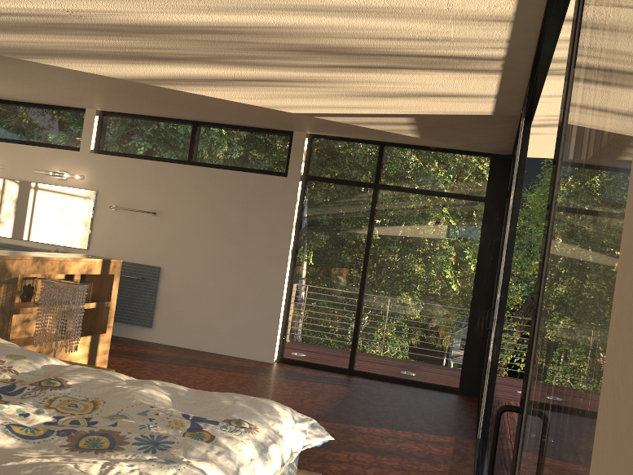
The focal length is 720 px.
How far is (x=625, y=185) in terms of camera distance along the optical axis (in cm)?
65

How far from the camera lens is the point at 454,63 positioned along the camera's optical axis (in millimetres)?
4077

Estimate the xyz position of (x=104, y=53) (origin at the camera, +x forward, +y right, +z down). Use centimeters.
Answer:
(390, -112, -98)

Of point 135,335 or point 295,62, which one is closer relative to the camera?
point 295,62

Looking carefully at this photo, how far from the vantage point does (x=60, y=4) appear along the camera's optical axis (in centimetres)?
320

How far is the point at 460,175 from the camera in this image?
739cm

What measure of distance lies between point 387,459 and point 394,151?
3.83 m

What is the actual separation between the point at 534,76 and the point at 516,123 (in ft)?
4.78

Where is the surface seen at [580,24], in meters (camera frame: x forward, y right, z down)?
(1.37, 0.51, -0.41)

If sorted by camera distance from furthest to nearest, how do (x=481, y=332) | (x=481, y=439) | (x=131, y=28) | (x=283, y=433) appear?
(x=481, y=332) > (x=481, y=439) > (x=131, y=28) > (x=283, y=433)

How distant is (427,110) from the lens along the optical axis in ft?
17.3

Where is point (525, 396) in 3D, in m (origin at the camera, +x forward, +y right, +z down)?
(1.41, 0.42, 0.32)

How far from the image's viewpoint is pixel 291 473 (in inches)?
118

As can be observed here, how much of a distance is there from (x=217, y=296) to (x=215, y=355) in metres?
0.63

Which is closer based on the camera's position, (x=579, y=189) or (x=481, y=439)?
(x=579, y=189)

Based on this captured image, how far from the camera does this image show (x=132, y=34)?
3595 mm

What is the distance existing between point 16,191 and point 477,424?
5.80 meters

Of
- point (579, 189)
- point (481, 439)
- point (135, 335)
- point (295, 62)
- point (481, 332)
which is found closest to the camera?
point (579, 189)

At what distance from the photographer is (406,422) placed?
18.6 feet

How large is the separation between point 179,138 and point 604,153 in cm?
759

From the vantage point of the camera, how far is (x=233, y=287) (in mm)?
7779

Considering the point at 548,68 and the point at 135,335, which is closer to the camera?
the point at 548,68

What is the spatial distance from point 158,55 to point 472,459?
325cm
